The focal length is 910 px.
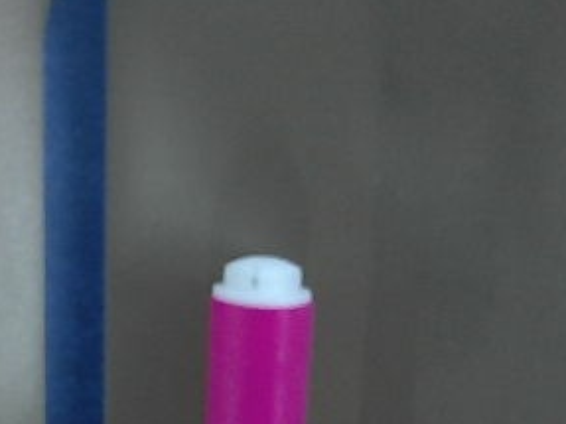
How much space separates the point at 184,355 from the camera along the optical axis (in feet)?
0.486

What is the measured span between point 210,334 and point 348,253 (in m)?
0.027

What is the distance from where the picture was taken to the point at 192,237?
0.147 meters

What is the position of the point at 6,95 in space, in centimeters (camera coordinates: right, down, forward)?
(-4.3, -1.8, 14.2)

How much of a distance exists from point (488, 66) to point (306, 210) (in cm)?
3.5

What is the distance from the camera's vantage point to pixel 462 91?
5.93 inches

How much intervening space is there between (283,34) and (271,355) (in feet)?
0.164

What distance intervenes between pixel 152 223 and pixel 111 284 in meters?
0.012

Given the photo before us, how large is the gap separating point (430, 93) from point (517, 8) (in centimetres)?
1.8

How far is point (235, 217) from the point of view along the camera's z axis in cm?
14.8

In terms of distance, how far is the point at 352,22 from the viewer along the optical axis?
0.148 m

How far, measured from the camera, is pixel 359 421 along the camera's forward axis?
153 millimetres

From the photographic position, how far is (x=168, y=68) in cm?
14.5

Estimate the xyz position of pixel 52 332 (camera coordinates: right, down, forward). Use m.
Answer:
(-0.037, 0.019, 0.145)

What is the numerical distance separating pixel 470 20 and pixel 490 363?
2.15 inches

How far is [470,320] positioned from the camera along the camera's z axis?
15.4 centimetres

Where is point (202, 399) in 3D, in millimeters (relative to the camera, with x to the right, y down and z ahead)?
(-13, 31, 149)

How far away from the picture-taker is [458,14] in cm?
14.9
